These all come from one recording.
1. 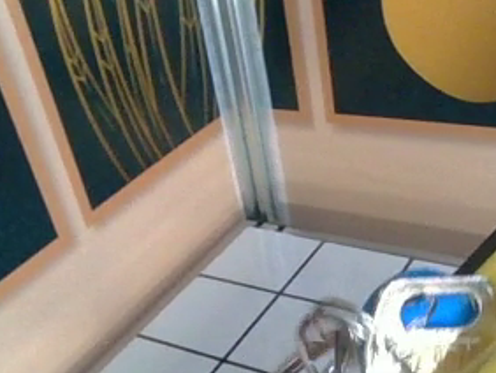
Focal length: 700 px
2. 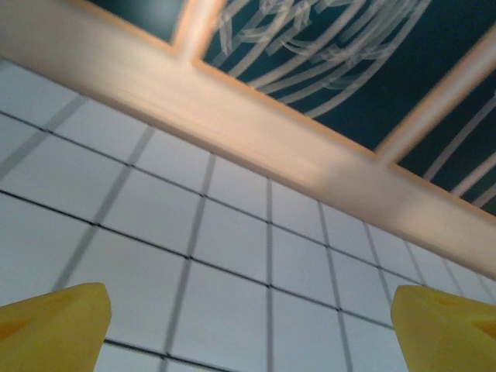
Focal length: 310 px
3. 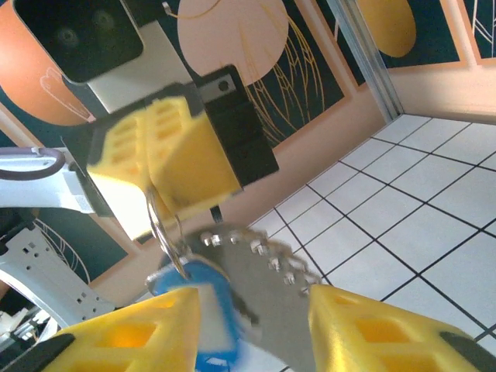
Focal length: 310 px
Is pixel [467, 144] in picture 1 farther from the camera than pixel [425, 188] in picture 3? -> yep
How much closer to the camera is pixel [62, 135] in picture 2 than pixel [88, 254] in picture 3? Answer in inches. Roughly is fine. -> 17 in
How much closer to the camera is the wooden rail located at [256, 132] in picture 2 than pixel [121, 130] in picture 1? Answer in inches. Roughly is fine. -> 7 in
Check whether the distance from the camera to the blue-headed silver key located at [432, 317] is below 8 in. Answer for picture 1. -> yep
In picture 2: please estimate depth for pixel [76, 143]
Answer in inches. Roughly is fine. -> 14 in
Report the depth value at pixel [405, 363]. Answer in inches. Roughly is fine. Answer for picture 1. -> 4 in
